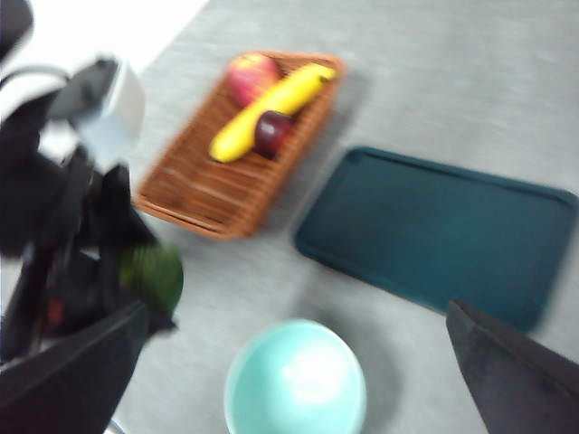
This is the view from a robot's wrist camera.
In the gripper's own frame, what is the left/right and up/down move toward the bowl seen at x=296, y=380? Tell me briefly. Adjust 0.1 cm left and 22.4 cm down.
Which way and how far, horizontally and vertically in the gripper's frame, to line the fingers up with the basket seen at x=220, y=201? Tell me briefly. The gripper should go 10.4 cm left and 11.0 cm down.
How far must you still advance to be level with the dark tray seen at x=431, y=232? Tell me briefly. About 29.1 cm.
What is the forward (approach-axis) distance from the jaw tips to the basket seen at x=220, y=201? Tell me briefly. Roughly 42.0 cm ahead of the tips.
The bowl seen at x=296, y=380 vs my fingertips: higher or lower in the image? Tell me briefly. The bowl seen at x=296, y=380 is lower in the image.
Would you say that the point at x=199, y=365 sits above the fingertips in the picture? No.
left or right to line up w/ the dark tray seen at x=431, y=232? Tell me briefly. The answer is right.
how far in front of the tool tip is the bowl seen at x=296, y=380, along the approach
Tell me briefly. 21.2 cm forward.
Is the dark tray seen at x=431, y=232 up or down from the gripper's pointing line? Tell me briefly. It's down in the gripper's frame.
